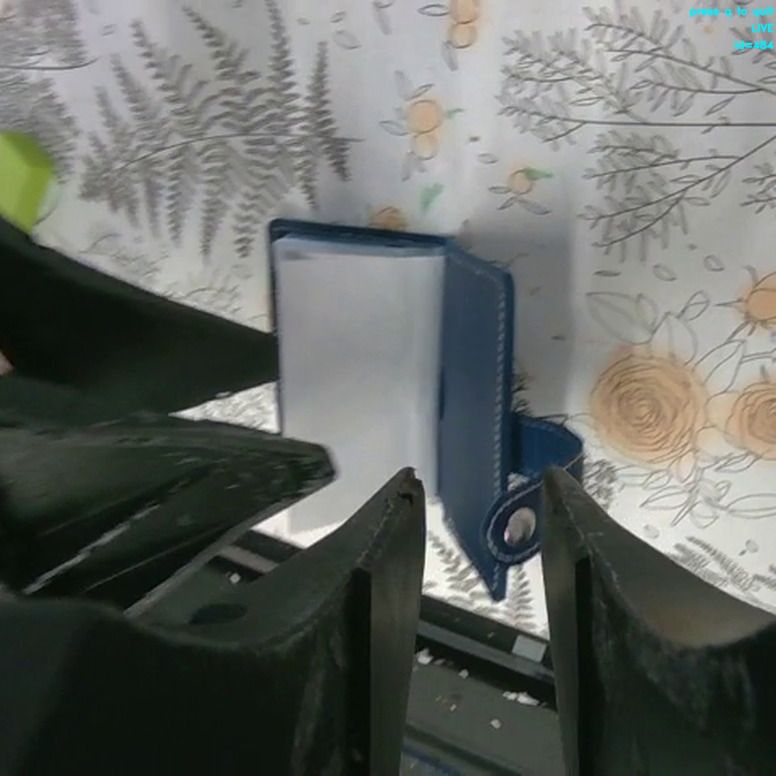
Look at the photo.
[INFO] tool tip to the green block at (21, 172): 30.4 centimeters
